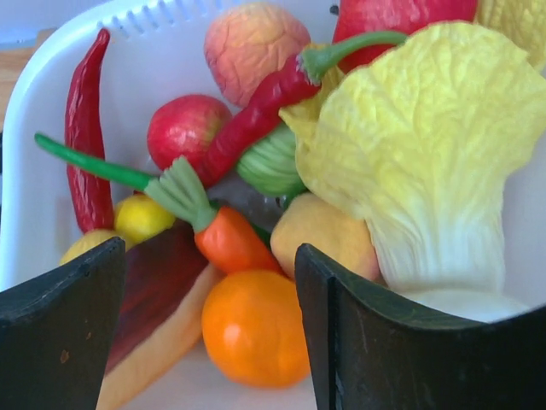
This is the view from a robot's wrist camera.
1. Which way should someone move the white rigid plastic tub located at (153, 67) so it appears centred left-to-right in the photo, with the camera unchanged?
Right
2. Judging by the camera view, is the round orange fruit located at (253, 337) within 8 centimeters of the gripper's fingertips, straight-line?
No
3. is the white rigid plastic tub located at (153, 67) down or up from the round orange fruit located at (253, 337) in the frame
Up
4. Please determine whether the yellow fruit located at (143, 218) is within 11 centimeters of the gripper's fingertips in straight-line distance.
No
